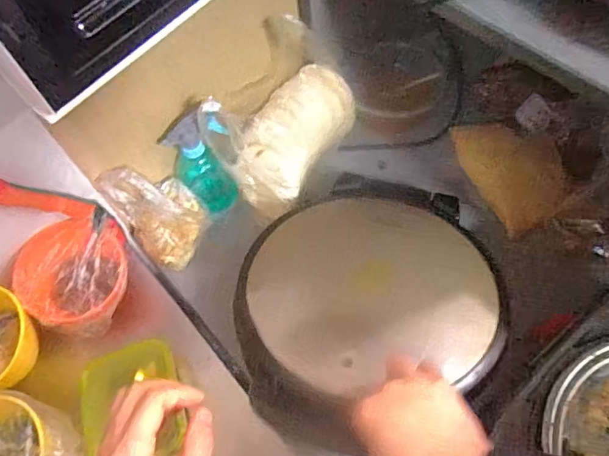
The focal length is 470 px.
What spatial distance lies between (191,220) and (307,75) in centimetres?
26.7

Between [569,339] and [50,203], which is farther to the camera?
[50,203]

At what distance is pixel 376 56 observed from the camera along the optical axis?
748mm

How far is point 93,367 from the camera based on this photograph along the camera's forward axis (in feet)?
1.918

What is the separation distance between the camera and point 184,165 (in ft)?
2.366

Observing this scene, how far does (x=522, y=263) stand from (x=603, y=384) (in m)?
0.230

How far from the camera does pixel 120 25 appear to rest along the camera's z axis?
16.17 inches

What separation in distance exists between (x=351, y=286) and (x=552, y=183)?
0.360 meters

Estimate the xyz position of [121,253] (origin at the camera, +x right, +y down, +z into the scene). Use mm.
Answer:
(-247, 35, 640)

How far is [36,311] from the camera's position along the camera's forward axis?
1.988 ft

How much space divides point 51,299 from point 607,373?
65.1 centimetres

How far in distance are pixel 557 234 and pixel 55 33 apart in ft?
2.092

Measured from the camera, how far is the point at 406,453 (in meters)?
0.323

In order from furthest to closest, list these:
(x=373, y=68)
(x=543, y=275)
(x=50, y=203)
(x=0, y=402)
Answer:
1. (x=373, y=68)
2. (x=543, y=275)
3. (x=50, y=203)
4. (x=0, y=402)

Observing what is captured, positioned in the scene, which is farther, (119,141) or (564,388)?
(119,141)

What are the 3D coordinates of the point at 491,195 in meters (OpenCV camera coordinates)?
(0.289, -0.050, 0.731)

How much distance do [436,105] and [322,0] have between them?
25.1cm

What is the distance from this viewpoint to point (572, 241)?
65.4cm

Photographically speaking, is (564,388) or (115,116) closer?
(564,388)

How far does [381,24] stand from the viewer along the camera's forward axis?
729mm

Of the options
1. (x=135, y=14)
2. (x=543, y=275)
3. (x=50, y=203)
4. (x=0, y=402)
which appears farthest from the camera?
(x=543, y=275)

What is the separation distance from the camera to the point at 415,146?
79.7 centimetres

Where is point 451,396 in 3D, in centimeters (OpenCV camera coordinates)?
(11.6, 13.2, 37.1)
